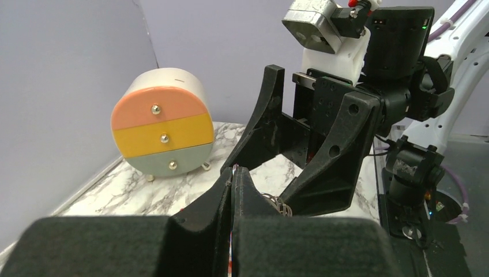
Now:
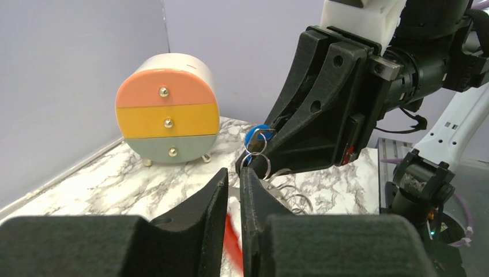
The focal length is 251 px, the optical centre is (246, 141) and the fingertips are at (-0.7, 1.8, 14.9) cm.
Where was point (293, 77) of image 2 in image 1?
[261, 99]
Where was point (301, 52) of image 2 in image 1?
[266, 80]
